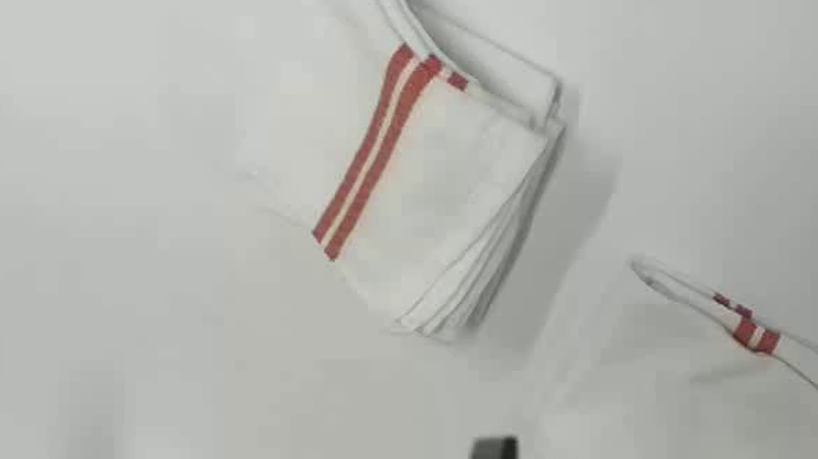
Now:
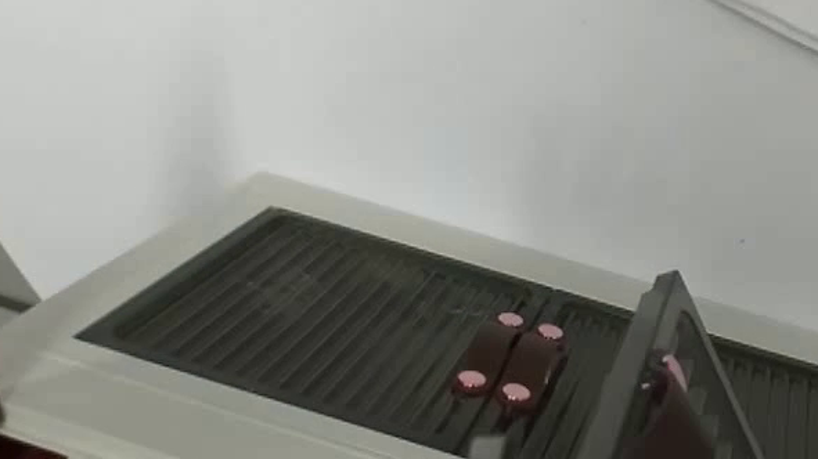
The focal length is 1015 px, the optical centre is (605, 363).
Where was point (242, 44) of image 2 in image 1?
[144, 389]
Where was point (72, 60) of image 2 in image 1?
out of view
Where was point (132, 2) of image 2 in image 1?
[49, 333]
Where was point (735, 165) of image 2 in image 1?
out of view
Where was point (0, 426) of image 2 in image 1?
out of view
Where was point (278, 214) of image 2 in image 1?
out of view
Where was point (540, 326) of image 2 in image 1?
out of view
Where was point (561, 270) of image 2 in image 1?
out of view
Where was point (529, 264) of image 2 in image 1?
out of view
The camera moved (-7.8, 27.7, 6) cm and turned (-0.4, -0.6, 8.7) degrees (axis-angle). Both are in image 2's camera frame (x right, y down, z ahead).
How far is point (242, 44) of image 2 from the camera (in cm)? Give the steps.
In image 1: (144, 389)
Lens distortion: small
Without the rotation = (144, 389) rotated by (0.4, 0.6, -8.7) degrees = (166, 450)
Shift in y = 450 - 44 = 406 px
Pixels from centre = 450 - 363 = 87 px
Depth = (focal length * move down - pixels from centre * move ahead) / shift = (1015 * 27.7 - 87 * 6) / 406 = (28115.5 - 522) / 406 = 27593.5 / 406 = 68.0 cm
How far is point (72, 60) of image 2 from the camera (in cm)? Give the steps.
In image 1: out of view, so can't triangulate
Depth by eye: about 71.3 cm
